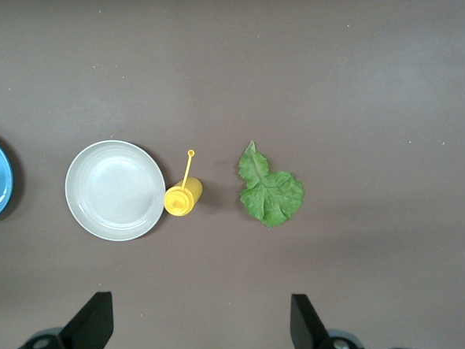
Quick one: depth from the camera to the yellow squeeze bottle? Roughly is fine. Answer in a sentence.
The distance from the camera to the yellow squeeze bottle is 46 cm.
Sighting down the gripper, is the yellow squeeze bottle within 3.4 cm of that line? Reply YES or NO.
NO.
